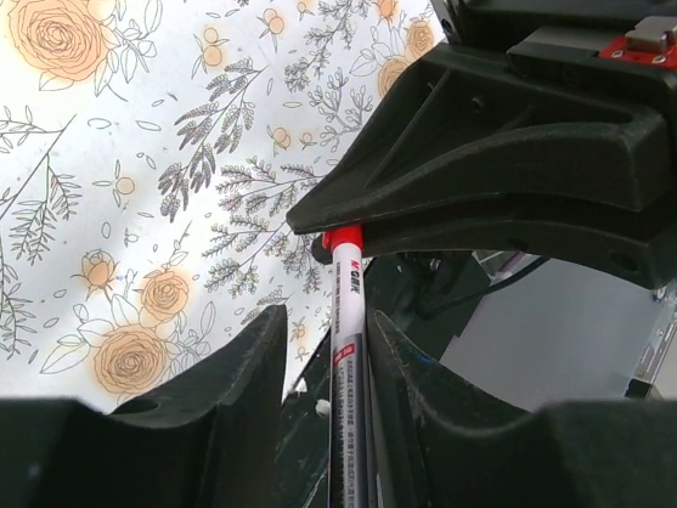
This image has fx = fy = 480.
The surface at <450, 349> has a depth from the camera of 16.9 inches.
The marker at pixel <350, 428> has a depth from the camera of 4.3 inches.
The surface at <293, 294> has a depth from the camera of 12.7 inches.
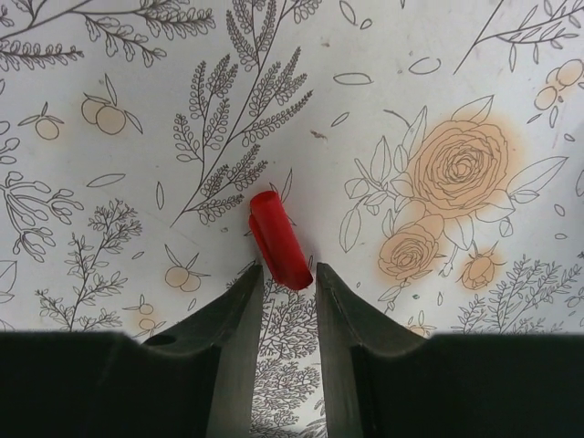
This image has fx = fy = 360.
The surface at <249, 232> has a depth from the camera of 5.6 inches.
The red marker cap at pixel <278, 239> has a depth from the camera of 5.4 inches.
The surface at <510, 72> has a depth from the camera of 4.8 inches.
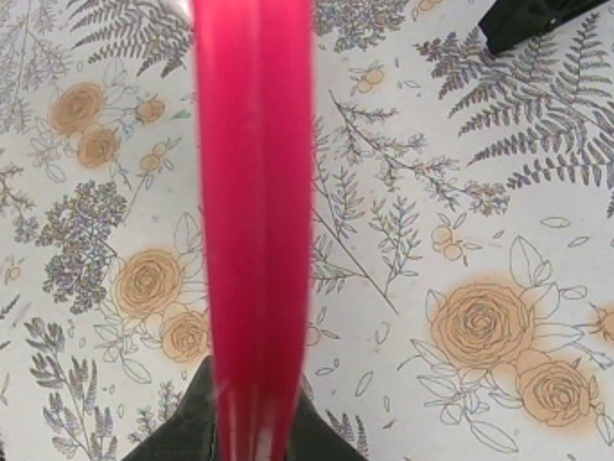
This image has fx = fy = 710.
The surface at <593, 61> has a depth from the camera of 14.0 inches.
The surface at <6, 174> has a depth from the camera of 17.3 inches.
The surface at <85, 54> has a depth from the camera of 18.6 inches.
